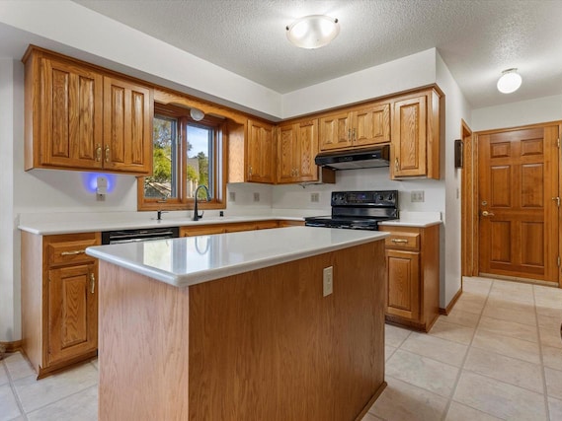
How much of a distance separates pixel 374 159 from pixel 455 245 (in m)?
1.47

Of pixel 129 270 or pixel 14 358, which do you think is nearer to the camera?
pixel 129 270

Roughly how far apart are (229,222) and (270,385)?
7.05ft

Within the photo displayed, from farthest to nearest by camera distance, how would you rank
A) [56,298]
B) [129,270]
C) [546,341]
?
[546,341], [56,298], [129,270]

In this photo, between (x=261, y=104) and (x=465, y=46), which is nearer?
(x=465, y=46)

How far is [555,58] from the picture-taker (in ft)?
10.2

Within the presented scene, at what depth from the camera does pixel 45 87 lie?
2.10m

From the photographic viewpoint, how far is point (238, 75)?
341cm

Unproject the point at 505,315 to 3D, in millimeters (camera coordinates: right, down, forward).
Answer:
(2127, 1005, 3100)

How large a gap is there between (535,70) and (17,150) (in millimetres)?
4829

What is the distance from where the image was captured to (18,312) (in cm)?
227

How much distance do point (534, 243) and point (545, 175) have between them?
2.90 feet

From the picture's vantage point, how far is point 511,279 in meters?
4.44

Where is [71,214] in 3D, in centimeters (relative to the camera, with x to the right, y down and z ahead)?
(-172, 3, 251)

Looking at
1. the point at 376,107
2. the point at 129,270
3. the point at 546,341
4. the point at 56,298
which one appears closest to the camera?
the point at 129,270

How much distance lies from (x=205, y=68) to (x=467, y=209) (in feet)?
12.7

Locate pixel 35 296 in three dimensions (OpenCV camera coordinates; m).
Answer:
(-1.61, 0.56, 1.99)

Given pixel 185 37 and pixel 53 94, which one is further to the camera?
pixel 185 37

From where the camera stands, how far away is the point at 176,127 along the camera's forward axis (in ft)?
11.4

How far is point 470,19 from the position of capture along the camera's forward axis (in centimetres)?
243

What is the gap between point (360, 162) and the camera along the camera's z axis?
336 cm

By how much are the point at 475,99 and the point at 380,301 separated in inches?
145

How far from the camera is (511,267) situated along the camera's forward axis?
445cm
